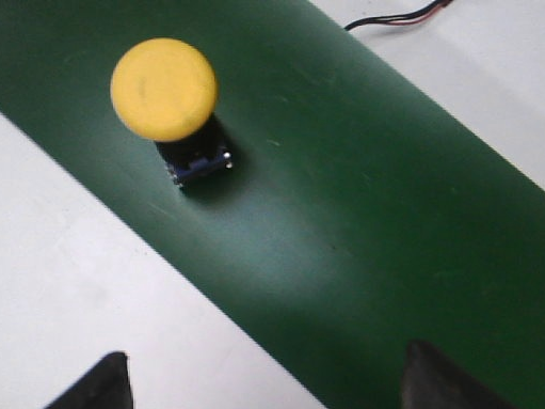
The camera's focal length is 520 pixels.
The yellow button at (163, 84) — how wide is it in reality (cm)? 3.6 centimetres
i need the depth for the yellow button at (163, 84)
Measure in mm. 178 millimetres
